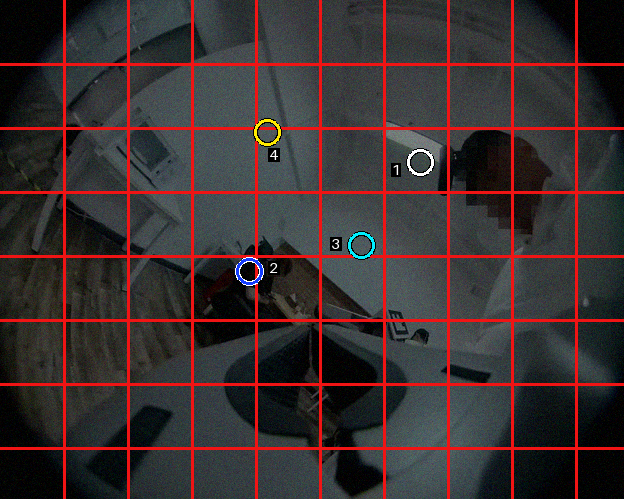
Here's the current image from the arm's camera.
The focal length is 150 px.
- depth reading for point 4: 1.37 m
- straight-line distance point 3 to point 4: 2.09 m
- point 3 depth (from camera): 2.40 m
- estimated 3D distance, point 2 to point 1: 2.59 m
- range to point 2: 1.33 m
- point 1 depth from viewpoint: 1.60 m
